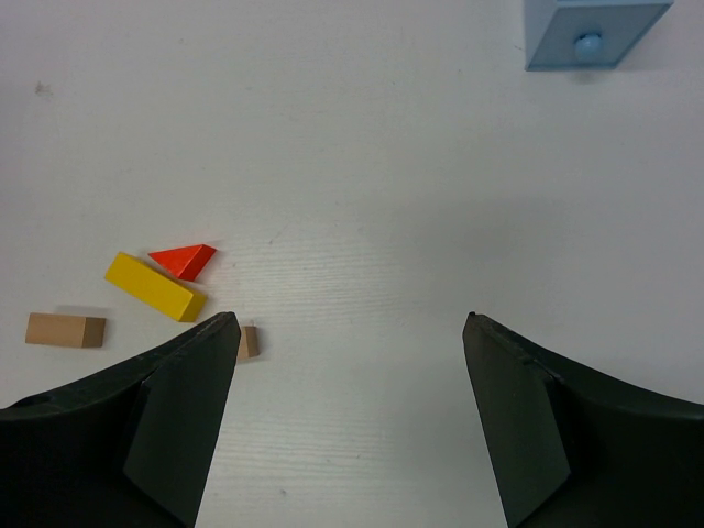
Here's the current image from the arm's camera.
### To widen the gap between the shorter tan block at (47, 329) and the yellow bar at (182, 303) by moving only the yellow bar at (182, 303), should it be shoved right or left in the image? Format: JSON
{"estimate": "right"}

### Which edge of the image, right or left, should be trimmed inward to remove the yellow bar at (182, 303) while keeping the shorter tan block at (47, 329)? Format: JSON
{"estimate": "right"}

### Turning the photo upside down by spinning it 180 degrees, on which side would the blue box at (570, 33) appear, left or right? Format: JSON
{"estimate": "left"}

